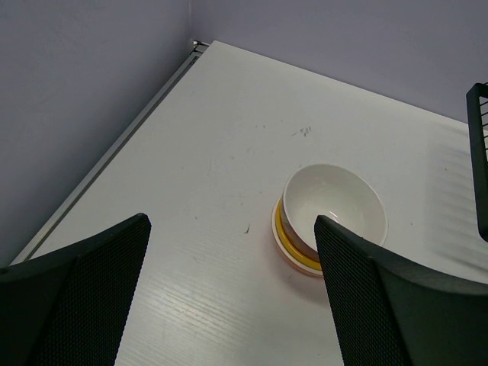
If the photo were flipped horizontally, which side would the dish rack at column 476, row 97 be on, left or right?
[A] right
[B] left
Answer:
B
Going by the picture, should the dish rack at column 476, row 97 be shifted right or left to make it more off-centre?
[A] left
[B] right
Answer:
B
